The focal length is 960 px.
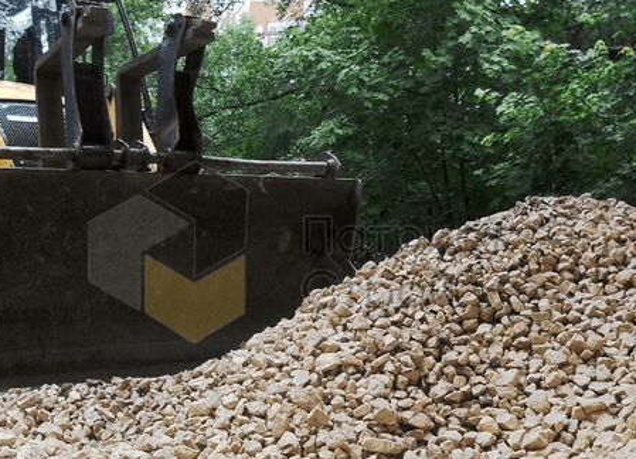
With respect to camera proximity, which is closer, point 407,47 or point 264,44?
point 407,47

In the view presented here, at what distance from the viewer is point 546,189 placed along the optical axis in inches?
314

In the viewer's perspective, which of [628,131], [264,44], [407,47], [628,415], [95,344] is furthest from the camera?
[264,44]

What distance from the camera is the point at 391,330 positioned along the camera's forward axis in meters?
4.18

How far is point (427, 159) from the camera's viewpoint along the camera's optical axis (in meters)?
9.54

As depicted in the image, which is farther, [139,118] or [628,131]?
[628,131]

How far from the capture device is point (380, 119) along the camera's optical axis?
31.2ft

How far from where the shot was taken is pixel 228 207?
5159 mm

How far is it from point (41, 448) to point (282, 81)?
7957mm

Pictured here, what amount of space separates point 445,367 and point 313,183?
5.84 feet

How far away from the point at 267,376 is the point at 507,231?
5.56 ft

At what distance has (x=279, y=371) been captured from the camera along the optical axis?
4.06 m

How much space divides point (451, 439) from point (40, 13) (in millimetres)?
4139

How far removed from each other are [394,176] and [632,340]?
18.4ft

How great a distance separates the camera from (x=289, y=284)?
5.41 meters

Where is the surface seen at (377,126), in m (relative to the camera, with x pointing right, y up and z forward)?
(0.59, 1.02, 9.58)

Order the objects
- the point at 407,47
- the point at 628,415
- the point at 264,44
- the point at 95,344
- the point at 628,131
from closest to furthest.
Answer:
1. the point at 628,415
2. the point at 95,344
3. the point at 628,131
4. the point at 407,47
5. the point at 264,44

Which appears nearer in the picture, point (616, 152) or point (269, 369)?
point (269, 369)

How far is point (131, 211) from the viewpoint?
479 centimetres

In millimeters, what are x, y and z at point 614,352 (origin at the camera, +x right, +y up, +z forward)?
(1259, -522, 4092)

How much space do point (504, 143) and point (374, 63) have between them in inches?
69.2

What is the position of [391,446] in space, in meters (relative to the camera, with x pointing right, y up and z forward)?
(0.27, -0.80, 3.50)

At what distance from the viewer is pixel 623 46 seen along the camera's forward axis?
7.65m
